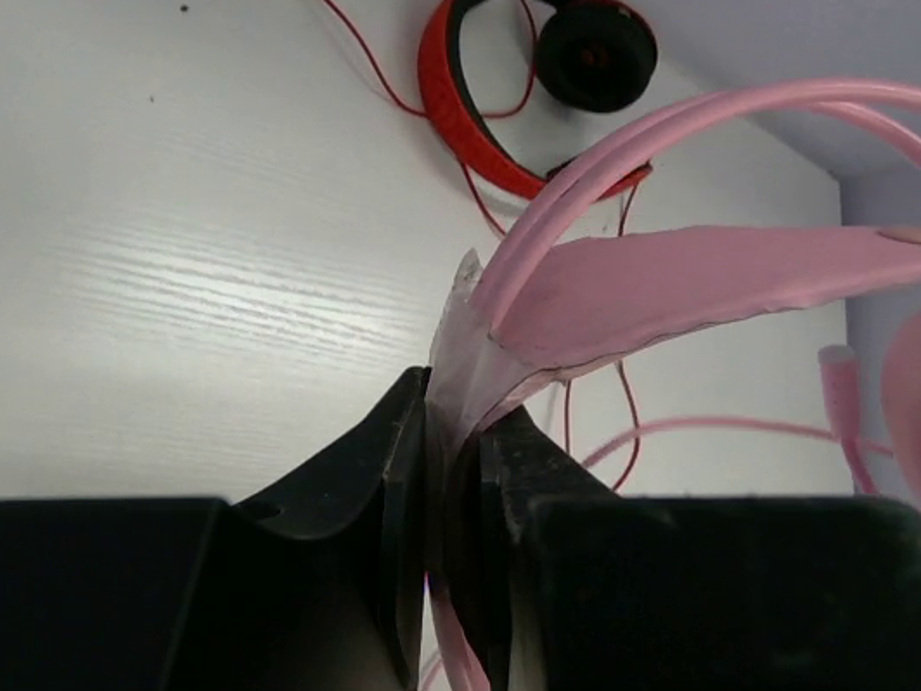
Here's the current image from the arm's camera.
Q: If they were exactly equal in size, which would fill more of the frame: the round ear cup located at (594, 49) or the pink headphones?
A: the pink headphones
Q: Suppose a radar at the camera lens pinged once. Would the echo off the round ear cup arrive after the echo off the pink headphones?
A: yes
